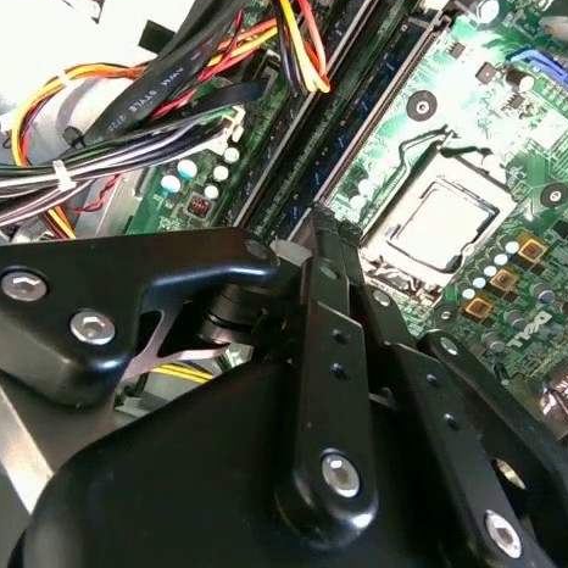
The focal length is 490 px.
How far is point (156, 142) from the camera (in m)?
0.14
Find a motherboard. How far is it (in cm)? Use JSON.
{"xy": [494, 140], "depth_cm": 19.6}
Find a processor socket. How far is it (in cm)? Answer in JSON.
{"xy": [451, 207], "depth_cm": 20.6}
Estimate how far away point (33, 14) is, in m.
0.19
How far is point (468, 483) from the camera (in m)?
0.07
